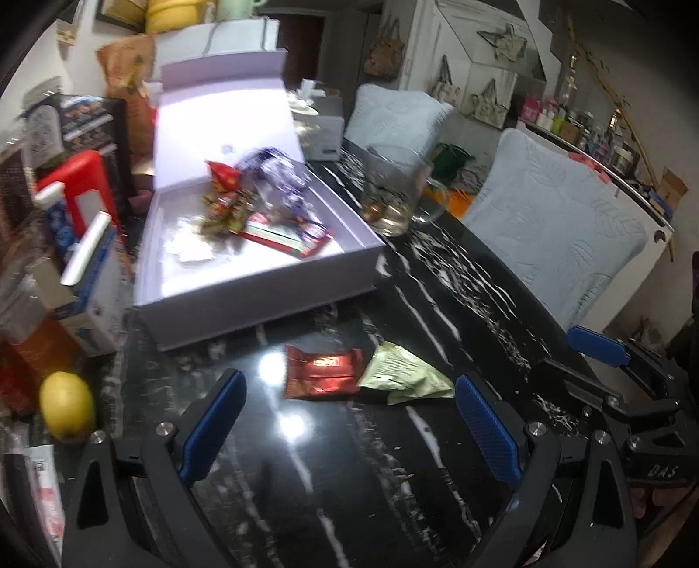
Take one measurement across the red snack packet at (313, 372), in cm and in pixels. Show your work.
Physical size ≈ 5.8 cm
Edges: (286, 371), (361, 375)
Apparent size = √((361 − 286)² + (375 − 371)²) = 75 px
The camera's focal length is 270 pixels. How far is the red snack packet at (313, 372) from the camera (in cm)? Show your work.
Distance = focal length × physical size ÷ apparent size = 270 × 5.8 ÷ 75 = 20.9 cm
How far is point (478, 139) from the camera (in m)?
1.827
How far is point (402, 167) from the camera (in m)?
0.283
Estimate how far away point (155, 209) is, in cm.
26.1
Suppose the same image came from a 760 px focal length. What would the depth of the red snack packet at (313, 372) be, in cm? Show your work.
Distance = focal length × physical size ÷ apparent size = 760 × 5.8 ÷ 75 = 58.8 cm
